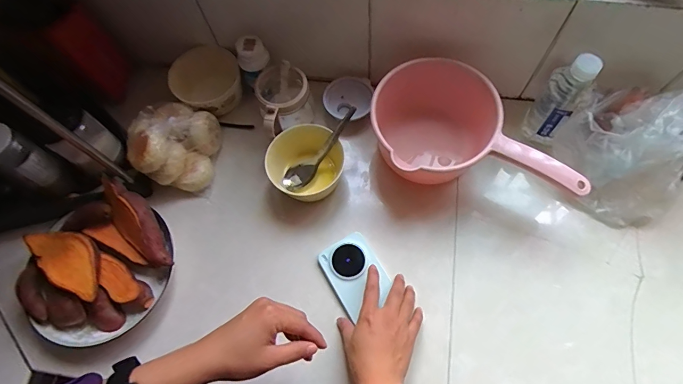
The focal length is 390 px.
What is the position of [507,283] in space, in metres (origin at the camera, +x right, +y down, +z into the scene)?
(0.216, 0.118, 0.514)

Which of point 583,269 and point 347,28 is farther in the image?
point 347,28

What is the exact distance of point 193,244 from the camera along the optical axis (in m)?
0.54

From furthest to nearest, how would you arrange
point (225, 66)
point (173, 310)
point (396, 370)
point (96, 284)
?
1. point (225, 66)
2. point (173, 310)
3. point (96, 284)
4. point (396, 370)

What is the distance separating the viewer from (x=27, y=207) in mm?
523

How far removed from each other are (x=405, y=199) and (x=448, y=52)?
22.6cm

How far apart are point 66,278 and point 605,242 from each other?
26.39 inches

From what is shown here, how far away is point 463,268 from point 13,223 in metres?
0.60

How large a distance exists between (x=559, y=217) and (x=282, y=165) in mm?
388

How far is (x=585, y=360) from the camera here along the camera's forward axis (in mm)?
476

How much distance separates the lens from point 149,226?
49.3 cm

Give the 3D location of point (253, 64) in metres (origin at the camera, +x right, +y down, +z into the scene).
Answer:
(-0.124, -0.181, 0.549)

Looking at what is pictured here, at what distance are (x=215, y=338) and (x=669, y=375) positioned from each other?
51.8cm

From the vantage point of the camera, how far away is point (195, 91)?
0.61 m

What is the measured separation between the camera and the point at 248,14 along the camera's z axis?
1.790 feet

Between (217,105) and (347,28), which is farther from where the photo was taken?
(347,28)

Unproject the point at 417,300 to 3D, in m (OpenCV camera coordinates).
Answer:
(0.098, 0.139, 0.510)

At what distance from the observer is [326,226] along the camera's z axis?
0.56 m

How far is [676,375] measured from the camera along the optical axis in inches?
18.34

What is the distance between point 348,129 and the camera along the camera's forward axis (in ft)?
1.94

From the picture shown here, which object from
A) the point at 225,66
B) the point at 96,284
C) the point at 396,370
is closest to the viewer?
the point at 396,370

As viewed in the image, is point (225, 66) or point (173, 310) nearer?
point (173, 310)

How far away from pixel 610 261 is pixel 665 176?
0.15 metres
